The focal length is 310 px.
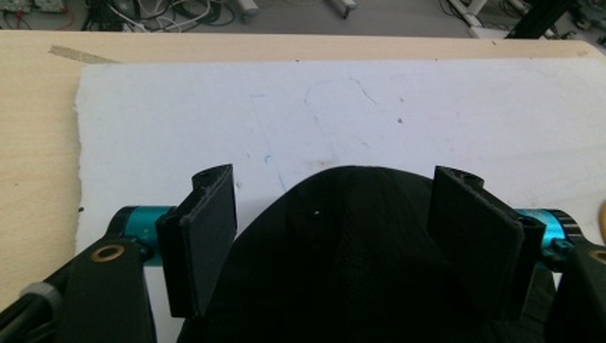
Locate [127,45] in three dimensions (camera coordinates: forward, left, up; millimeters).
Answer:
(299, 170, 123)

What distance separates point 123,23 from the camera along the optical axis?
3.778 ft

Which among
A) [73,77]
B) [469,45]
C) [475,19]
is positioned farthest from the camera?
[475,19]

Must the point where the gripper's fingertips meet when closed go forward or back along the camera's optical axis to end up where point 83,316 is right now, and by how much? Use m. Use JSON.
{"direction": "back", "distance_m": 0.066}

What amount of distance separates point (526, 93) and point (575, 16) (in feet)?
9.81

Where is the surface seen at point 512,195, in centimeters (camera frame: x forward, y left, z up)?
(29.7, -20.2, -2.3)

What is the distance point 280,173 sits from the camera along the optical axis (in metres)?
0.24

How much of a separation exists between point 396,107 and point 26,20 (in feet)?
4.64

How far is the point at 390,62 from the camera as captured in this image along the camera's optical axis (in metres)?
0.37

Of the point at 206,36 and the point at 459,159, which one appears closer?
the point at 459,159

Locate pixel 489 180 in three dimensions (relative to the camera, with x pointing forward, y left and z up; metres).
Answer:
(0.300, -0.181, -0.009)

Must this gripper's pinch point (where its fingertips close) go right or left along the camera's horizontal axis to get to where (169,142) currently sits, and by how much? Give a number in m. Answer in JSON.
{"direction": "left", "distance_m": 0.110}

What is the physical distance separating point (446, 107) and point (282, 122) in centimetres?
19.7

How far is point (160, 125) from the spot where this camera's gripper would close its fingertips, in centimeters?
17.7

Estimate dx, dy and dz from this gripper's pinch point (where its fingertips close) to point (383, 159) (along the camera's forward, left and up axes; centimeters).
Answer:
(16.5, -6.3, 1.8)

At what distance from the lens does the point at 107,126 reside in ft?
0.74

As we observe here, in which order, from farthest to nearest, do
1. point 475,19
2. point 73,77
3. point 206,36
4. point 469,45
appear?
point 475,19
point 469,45
point 206,36
point 73,77

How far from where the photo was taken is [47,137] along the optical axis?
224mm

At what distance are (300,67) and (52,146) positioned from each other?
0.22m

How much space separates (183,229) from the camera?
0.220ft

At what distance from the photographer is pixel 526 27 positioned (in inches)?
48.42

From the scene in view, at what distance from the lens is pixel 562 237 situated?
72mm

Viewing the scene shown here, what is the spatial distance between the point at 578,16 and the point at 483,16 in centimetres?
105.1

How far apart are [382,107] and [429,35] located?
177.2cm

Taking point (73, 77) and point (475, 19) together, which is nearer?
point (73, 77)

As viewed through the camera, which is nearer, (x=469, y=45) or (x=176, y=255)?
(x=176, y=255)

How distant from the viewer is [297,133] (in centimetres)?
26.9
